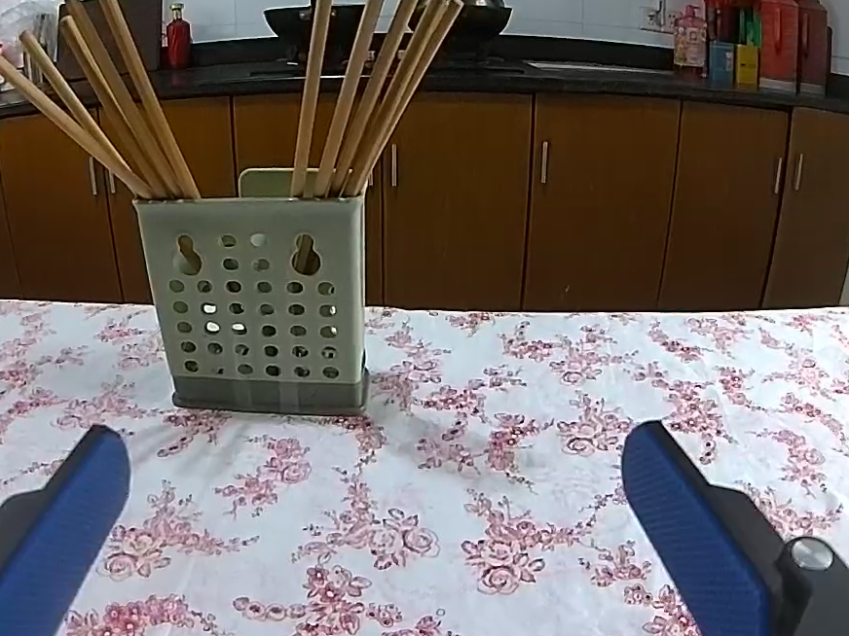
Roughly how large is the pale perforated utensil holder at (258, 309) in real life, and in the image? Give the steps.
Real span ≈ 15.2 cm
Edge pixels: (249, 170), (252, 410)
Span in pixels = sqrt((252 - 249)^2 + (410 - 170)^2) = 240 px
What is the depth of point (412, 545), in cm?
26.4
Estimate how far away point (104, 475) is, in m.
0.10
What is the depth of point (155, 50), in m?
1.84
